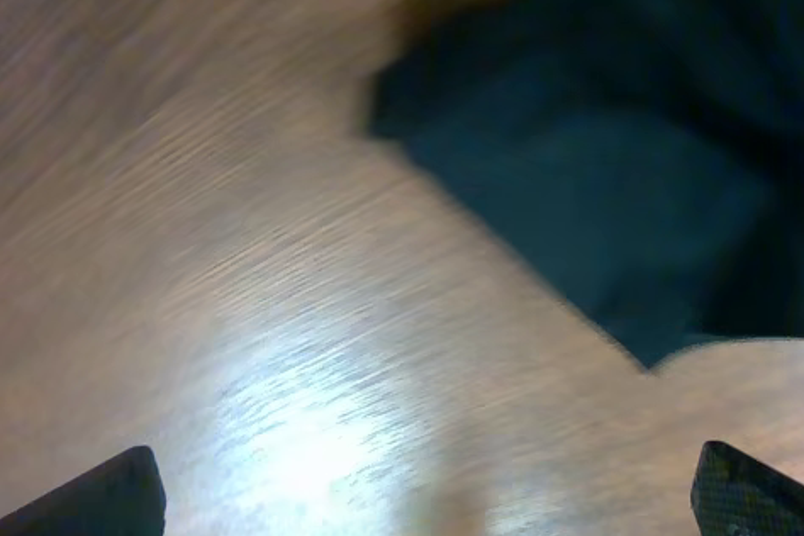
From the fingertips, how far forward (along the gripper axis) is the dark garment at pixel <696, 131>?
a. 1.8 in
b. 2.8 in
b
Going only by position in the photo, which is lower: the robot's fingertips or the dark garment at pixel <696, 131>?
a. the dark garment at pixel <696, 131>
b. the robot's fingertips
b
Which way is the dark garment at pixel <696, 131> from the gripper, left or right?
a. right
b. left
a
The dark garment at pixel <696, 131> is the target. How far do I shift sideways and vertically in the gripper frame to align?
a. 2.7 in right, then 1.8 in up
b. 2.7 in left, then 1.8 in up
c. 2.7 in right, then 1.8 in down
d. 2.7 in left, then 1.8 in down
a
